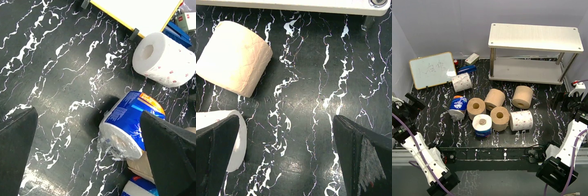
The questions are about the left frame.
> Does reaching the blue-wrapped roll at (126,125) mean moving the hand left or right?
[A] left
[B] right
B
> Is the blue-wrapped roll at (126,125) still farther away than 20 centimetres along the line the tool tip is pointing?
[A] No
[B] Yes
A
